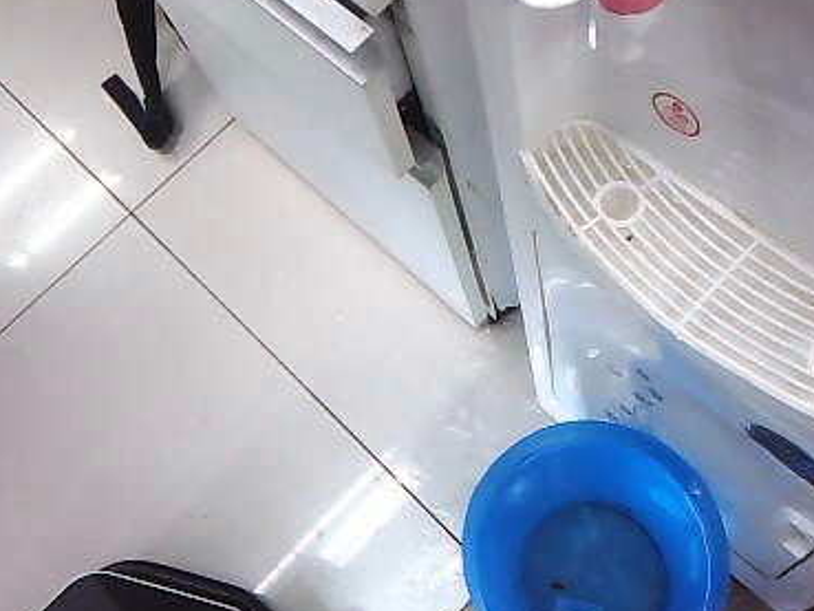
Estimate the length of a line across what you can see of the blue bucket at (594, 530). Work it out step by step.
Actual size ≈ 20.9 cm
Opposite edges: (464, 558), (726, 558)
Size in pixels = 726 - 464 = 262 px
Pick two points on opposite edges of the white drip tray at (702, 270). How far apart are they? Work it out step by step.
Actual size ≈ 6.1 cm
Opposite edges: (704, 352), (777, 244)
Size in pixels = √((777 - 704)² + (352 - 244)²) = 130 px
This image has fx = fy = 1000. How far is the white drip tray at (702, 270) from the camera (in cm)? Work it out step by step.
Depth = focal length · actual size / size in pixels = 1000 · 6.1 / 130 = 46.9 cm
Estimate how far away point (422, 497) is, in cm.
106.5
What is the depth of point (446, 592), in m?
1.02
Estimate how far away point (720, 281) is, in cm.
46.5
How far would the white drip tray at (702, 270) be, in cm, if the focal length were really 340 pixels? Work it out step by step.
Depth = focal length · actual size / size in pixels = 340 · 6.1 / 130 = 16.0 cm
